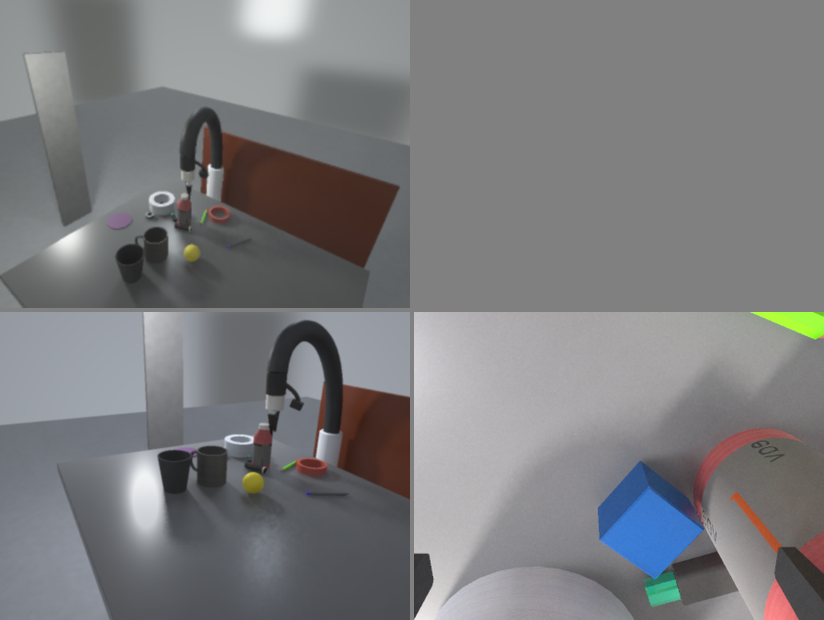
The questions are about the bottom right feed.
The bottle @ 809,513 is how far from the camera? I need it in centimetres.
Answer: 12.1
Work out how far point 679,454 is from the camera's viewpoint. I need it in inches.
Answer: 7.5
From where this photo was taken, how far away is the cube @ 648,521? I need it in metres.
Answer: 0.167
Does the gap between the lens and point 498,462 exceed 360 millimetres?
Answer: Nope.
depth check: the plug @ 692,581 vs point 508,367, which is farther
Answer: plug @ 692,581
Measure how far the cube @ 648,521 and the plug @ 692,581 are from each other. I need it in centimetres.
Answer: 4.9
